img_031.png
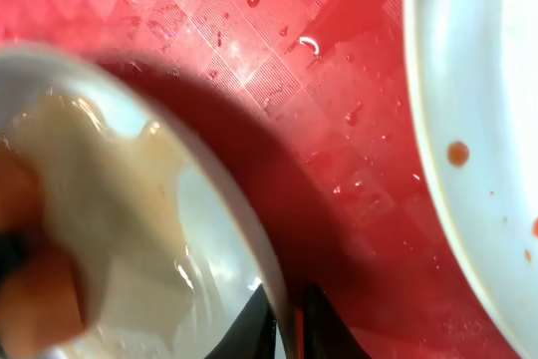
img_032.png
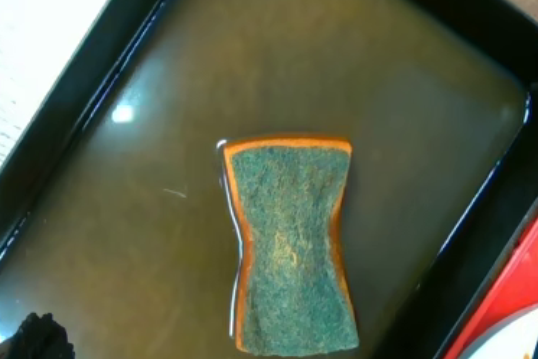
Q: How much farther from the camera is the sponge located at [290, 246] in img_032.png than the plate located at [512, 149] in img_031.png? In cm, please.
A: 12.8 centimeters.
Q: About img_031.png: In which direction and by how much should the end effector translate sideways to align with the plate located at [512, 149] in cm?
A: Right 4.6 centimeters.
